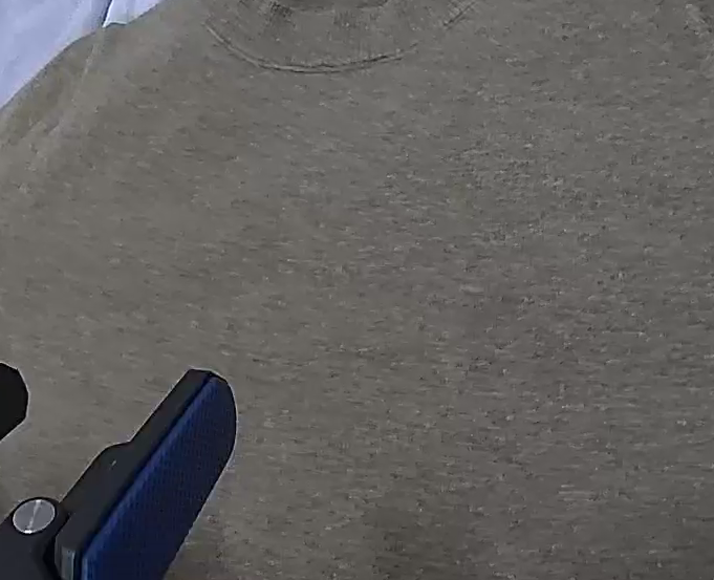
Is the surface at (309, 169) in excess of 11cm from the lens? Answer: yes
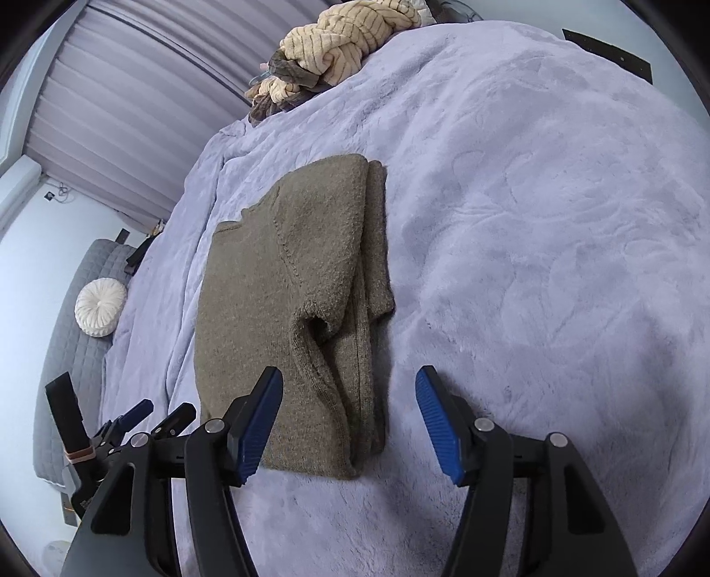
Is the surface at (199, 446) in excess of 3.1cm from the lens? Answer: yes
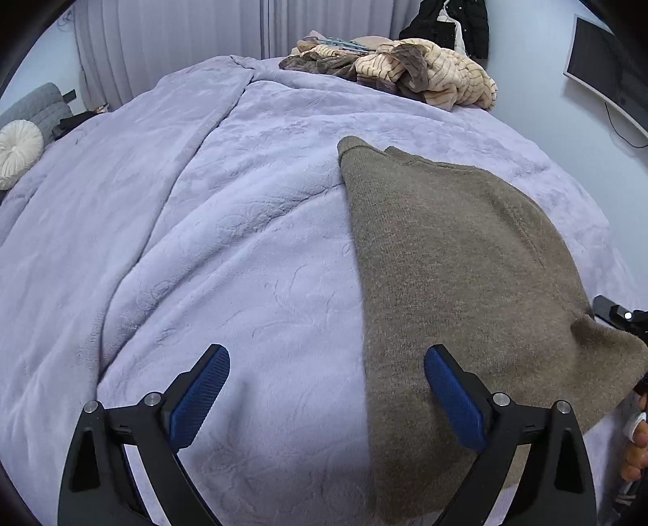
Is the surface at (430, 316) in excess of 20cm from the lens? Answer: no
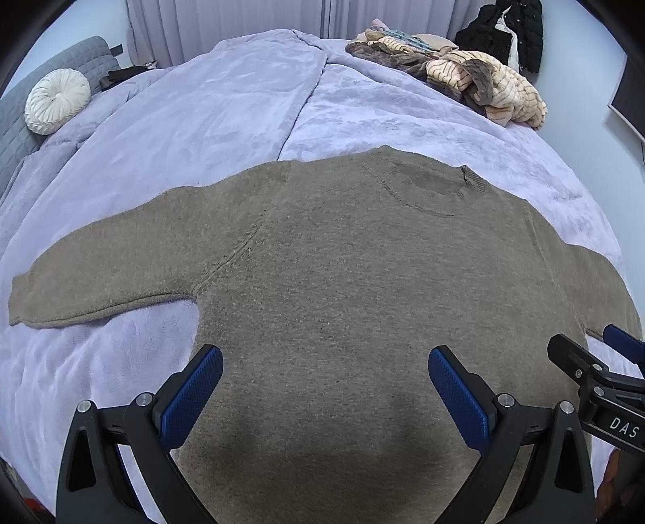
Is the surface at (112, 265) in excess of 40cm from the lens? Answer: no
